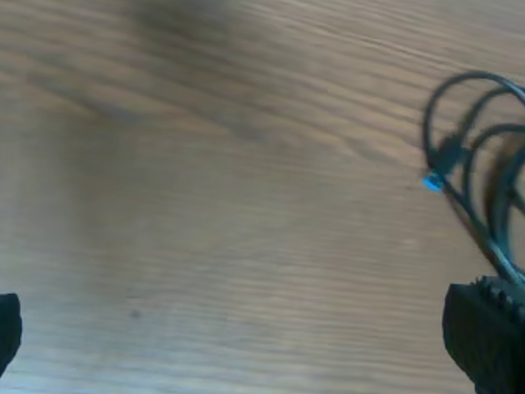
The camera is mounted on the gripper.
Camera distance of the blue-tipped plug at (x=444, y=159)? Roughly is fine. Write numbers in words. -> thirty-six centimetres
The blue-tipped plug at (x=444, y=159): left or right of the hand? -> right
